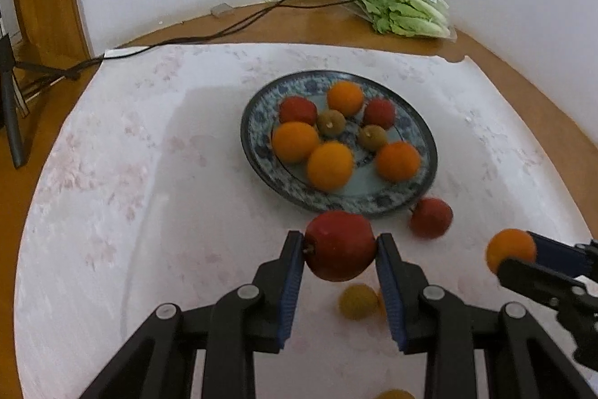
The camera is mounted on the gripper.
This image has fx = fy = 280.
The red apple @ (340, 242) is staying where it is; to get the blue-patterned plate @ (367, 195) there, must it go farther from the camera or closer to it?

closer

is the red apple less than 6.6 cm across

Yep

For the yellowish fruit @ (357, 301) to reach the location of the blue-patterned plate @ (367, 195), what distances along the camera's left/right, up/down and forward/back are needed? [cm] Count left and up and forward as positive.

[-1.2, 5.8, 6.6]

